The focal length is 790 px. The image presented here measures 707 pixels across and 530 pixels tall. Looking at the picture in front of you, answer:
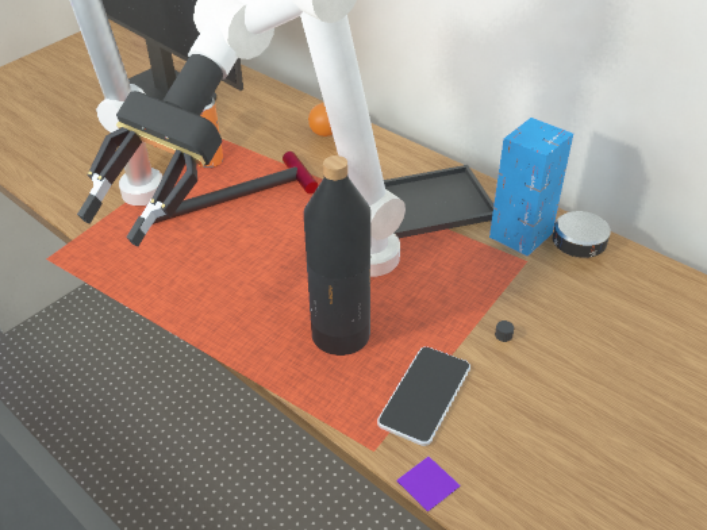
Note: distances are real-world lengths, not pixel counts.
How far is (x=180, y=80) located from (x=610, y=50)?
2.280ft

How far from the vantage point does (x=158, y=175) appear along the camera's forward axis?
1.43m

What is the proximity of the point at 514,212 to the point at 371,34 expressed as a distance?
0.54 metres

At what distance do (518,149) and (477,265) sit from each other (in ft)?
0.66

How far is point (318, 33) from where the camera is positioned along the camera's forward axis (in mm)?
957

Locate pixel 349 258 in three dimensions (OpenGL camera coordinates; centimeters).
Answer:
(-0.6, 0.8, -102.8)

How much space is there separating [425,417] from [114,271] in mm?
581

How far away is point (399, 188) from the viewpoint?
1.44m

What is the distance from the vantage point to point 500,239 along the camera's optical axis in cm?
132.8

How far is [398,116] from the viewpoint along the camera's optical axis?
166.5 centimetres

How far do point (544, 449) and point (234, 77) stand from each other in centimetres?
85.0

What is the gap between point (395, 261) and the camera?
1276 mm

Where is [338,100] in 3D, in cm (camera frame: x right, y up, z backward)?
(-2.0, 21.5, -103.7)

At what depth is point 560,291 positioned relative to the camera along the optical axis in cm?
124.9

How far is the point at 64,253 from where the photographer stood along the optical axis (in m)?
1.33

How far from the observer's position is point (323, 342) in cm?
114.5

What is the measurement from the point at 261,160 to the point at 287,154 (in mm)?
62

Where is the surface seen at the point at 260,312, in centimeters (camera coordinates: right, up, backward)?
(-14.5, -7.5, -121.8)
